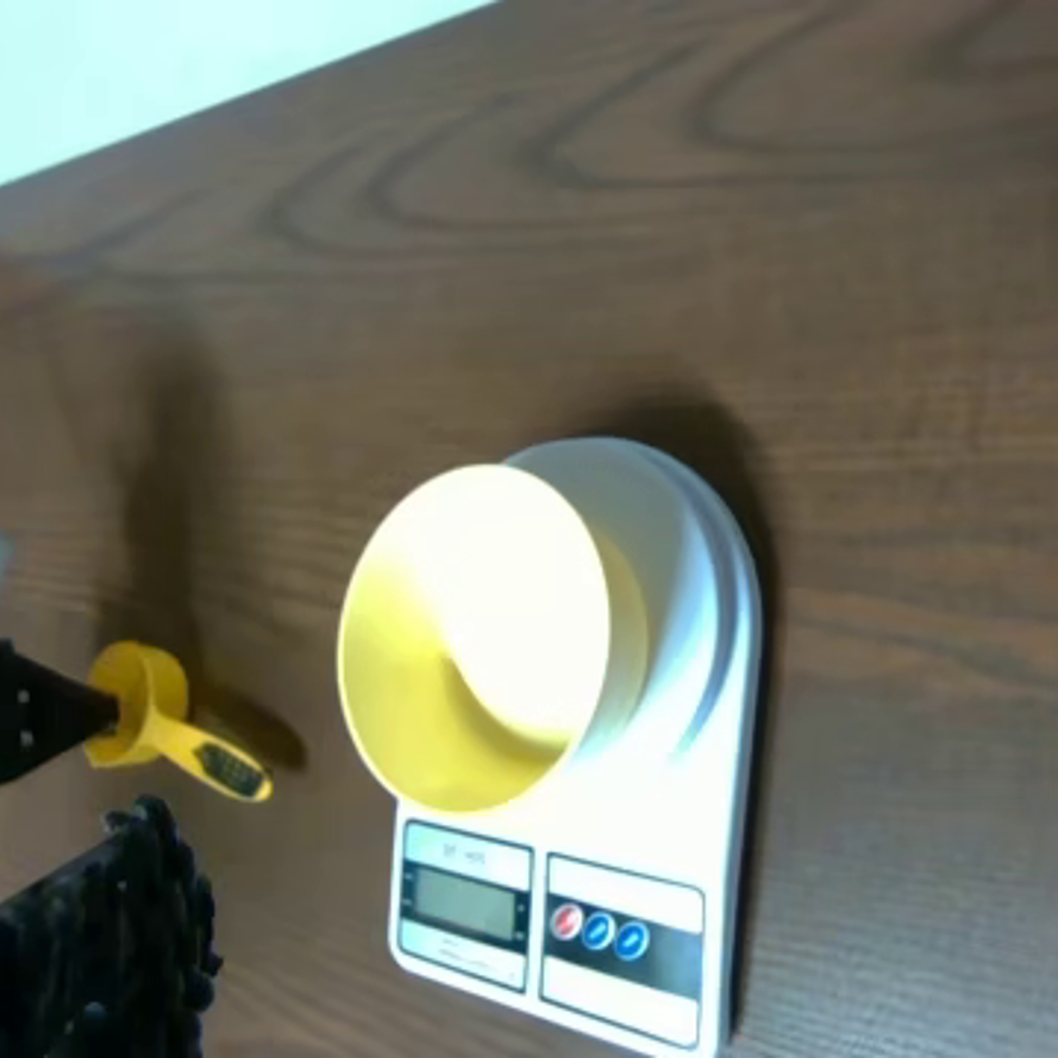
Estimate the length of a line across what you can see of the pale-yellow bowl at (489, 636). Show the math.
Physical size ≈ 11.1 cm
Edge pixels: (404, 502), (555, 767)
Size in the image = √((555 − 404)² + (767 − 502)²) = 305 px
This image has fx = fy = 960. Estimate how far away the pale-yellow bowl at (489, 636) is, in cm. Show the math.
Depth = focal length × physical size ÷ size in the image = 960 × 11.1 ÷ 305 = 34.9 cm
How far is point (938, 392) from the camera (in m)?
0.345
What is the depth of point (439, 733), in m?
0.358
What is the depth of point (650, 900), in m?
0.336
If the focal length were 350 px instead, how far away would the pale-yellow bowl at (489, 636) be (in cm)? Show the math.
Depth = focal length × physical size ÷ size in the image = 350 × 11.1 ÷ 305 = 12.7 cm
